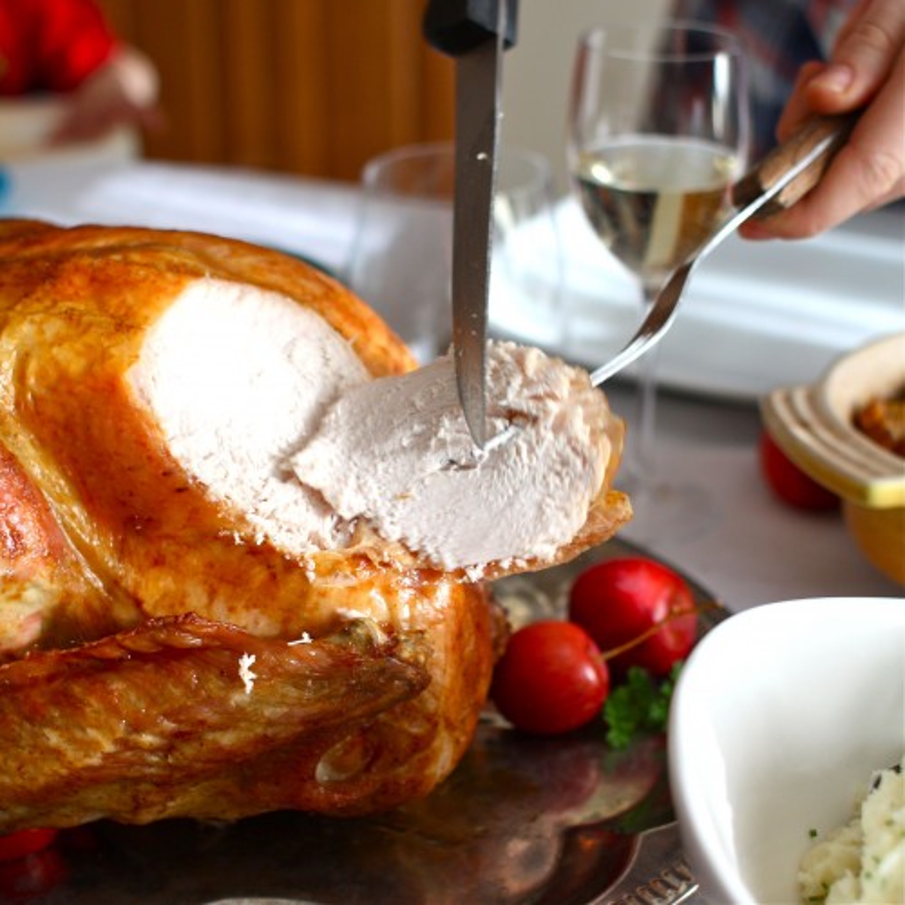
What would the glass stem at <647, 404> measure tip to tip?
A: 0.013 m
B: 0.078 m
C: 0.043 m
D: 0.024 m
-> B
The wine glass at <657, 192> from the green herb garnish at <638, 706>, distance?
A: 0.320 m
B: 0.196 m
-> B
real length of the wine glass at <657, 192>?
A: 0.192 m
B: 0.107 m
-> A
